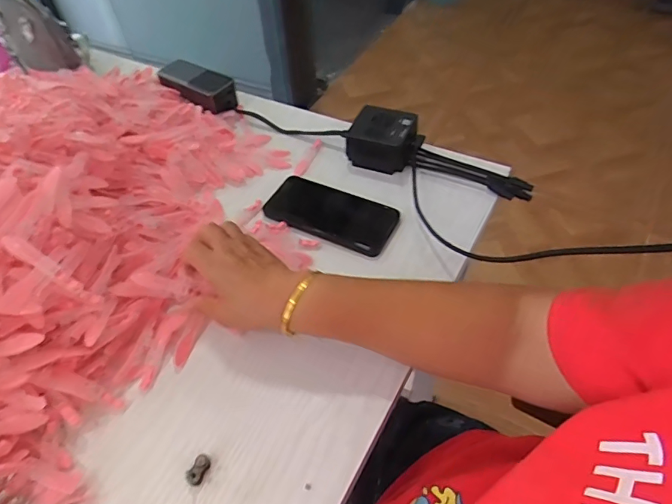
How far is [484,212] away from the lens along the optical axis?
575mm

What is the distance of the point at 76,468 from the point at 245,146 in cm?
44.1

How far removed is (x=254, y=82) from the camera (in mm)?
2132

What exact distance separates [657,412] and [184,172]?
54.3cm

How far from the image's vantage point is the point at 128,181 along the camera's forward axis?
578 mm

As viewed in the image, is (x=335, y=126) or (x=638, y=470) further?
(x=335, y=126)

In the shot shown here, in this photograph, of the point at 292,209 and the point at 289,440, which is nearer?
the point at 289,440

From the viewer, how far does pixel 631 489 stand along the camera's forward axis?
0.817ft

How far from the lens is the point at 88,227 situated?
458 millimetres

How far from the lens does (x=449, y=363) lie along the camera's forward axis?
396mm

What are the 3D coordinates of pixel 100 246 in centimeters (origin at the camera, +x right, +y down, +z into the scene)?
(-23.9, -0.6, 46.0)

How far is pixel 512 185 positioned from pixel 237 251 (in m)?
0.370

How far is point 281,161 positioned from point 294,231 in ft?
0.462

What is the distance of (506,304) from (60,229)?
403 millimetres

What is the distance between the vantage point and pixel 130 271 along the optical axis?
0.475 metres

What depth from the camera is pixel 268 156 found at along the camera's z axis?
2.135 feet

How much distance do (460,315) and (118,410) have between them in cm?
32.3

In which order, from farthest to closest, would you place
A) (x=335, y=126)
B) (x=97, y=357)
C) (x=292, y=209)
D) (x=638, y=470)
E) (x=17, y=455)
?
1. (x=335, y=126)
2. (x=292, y=209)
3. (x=97, y=357)
4. (x=17, y=455)
5. (x=638, y=470)

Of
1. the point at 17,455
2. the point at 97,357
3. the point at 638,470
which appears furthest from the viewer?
the point at 97,357

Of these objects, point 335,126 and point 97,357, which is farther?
point 335,126

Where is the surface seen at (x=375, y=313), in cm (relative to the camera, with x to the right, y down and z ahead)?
(3.4, 5.3, 40.6)

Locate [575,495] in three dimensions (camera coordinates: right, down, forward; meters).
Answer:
(0.132, 0.134, 0.261)

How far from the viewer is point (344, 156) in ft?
2.093
